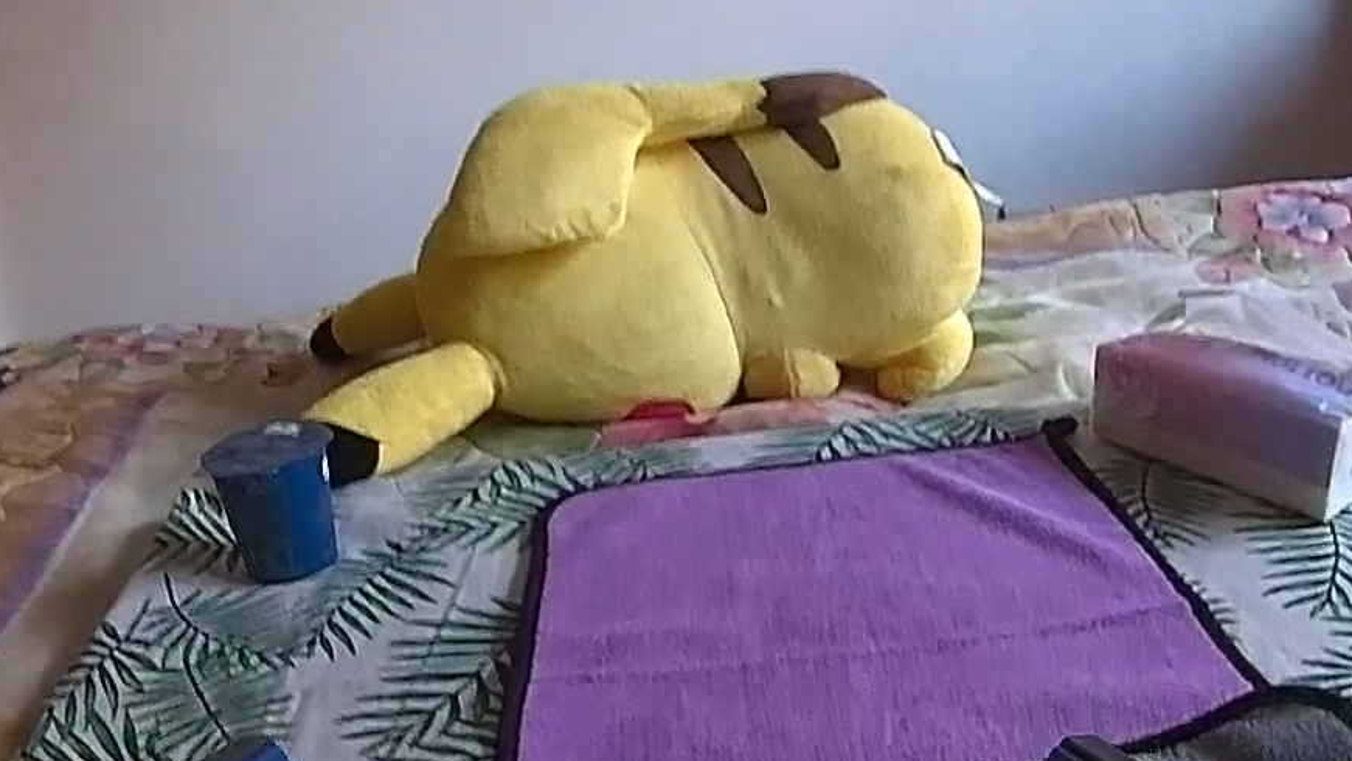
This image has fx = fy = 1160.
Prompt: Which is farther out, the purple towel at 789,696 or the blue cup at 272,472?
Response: The blue cup.

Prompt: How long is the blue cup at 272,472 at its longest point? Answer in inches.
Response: 3.0 inches.

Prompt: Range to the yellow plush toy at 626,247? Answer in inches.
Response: 26.8 inches.

